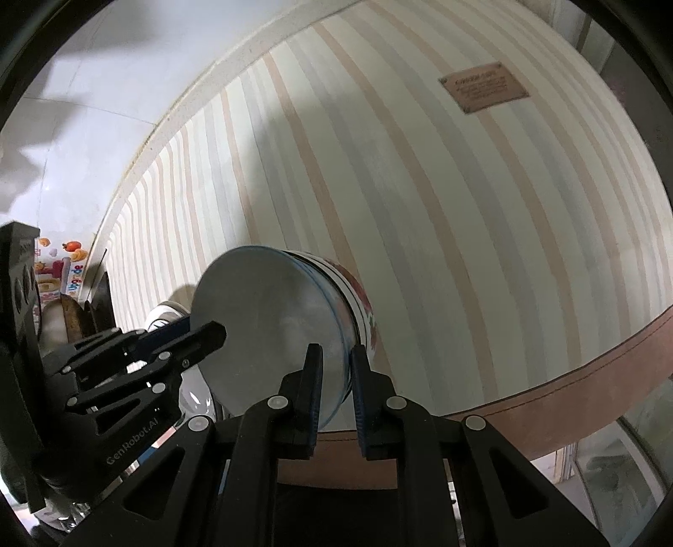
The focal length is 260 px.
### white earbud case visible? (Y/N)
N

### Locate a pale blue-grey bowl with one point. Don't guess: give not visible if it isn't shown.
(x=261, y=319)

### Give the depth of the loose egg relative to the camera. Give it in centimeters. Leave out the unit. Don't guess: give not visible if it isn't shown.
not visible

